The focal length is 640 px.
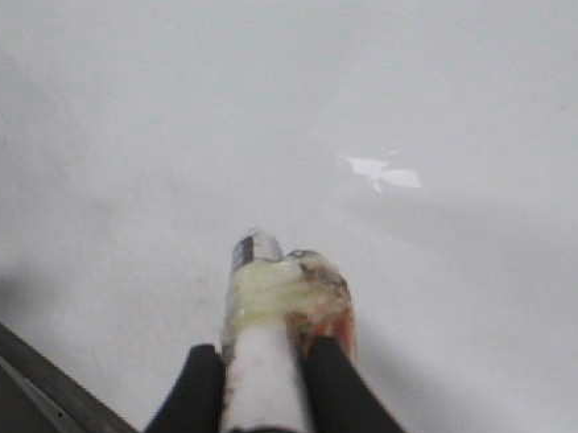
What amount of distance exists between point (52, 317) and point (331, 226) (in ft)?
0.77

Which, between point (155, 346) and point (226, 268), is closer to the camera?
point (226, 268)

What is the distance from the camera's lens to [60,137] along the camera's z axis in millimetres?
398

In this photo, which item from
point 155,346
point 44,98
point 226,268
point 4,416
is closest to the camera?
point 226,268

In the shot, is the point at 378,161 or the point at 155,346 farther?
the point at 155,346

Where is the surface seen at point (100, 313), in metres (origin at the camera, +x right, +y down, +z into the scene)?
(-0.111, 0.057, 0.376)

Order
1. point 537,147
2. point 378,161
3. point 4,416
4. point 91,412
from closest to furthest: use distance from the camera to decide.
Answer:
point 537,147 → point 378,161 → point 91,412 → point 4,416

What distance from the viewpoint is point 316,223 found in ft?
0.89

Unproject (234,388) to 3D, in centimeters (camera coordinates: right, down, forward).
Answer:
(-0.8, 2.4, 9.1)

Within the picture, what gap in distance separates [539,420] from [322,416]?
15.2 cm

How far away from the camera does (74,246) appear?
39.2 centimetres

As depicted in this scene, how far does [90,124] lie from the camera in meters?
0.38

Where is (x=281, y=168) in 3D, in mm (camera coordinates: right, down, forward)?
(-3, -21, 281)

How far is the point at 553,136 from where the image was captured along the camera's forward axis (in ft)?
0.68

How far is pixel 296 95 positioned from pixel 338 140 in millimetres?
30

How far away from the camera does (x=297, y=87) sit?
0.901 ft

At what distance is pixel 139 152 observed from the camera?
34.7cm

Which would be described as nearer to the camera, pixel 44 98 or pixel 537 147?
pixel 537 147

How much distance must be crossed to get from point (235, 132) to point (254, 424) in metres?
0.23

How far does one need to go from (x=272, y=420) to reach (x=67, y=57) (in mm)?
358

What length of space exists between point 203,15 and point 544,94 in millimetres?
169

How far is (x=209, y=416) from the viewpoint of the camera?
8.7cm

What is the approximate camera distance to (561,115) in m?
0.21
